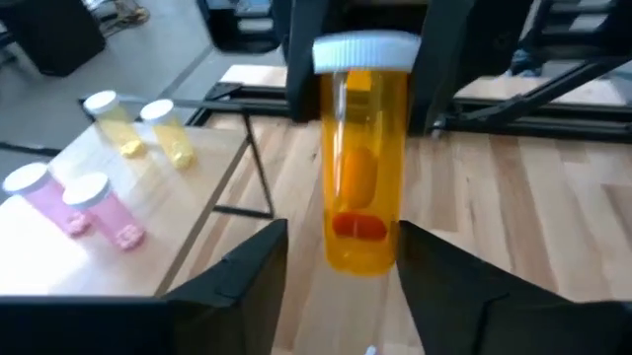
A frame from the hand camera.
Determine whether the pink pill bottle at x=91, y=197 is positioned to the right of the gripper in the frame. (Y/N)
N.
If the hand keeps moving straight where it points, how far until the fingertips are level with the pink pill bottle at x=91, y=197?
91 millimeters.
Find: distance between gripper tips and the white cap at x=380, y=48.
60 millimeters.
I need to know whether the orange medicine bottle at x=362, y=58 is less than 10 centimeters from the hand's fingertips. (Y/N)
Y.
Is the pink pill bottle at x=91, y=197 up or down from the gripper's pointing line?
Down.
